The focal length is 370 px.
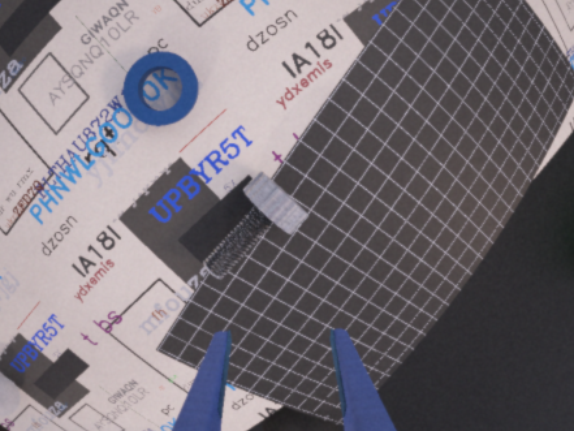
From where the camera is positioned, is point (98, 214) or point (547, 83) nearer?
point (98, 214)

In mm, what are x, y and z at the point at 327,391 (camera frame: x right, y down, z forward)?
(43, 186, 360)

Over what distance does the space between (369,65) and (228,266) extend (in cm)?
19.3

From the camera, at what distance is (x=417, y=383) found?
154.2cm

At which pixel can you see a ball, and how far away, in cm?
(1,396), 26.0 cm

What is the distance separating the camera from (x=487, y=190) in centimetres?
33.1

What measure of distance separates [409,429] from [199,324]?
1821mm

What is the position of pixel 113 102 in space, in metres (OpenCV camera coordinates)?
(-0.131, -0.086, 0.250)

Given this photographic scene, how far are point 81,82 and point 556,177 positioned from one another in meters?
1.816

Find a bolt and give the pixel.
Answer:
[257, 223]

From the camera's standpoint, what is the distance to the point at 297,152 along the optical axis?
0.287m

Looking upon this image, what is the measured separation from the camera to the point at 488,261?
142.3 centimetres

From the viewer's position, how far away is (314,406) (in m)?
0.364

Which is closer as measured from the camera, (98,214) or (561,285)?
(98,214)

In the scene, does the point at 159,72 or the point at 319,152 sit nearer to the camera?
the point at 159,72

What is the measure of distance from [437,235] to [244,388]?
0.242 meters

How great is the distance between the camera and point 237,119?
0.272 metres

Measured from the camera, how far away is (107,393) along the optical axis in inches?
12.45

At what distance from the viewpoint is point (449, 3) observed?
0.897 ft
